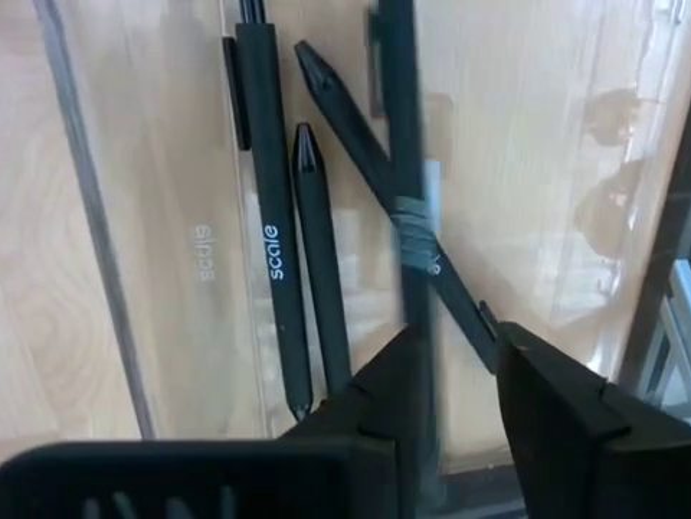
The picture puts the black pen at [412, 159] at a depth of 6.0 inches.
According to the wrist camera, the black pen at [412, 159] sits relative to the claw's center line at 1.4 inches up.
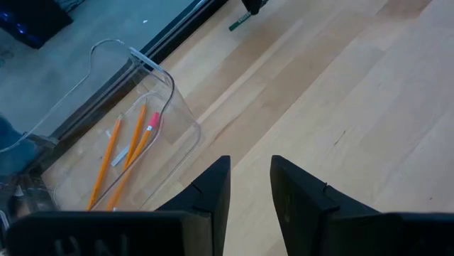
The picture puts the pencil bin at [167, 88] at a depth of 15.3 inches.
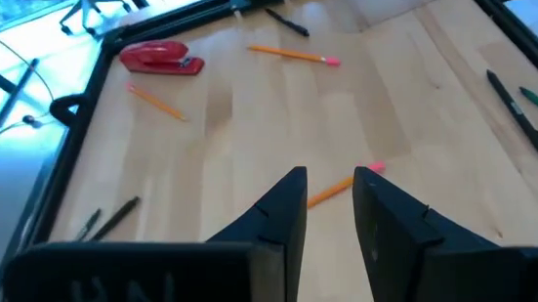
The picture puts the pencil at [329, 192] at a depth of 15.0 inches.
